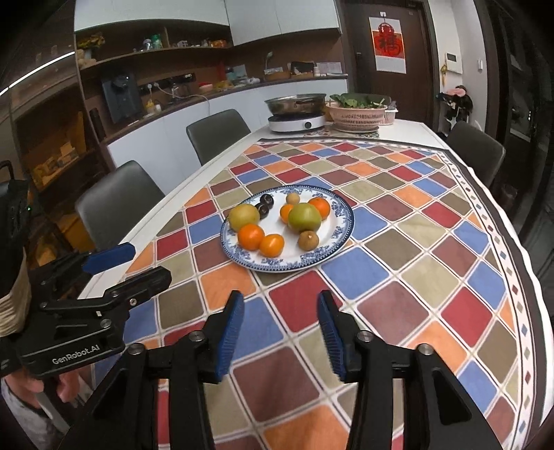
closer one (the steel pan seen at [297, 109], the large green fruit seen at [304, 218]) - The large green fruit.
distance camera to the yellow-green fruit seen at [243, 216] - 323 mm.
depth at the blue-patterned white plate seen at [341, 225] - 313 mm.
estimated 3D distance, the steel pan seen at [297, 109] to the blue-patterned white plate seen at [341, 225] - 622 mm.
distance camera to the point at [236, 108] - 1496 mm.
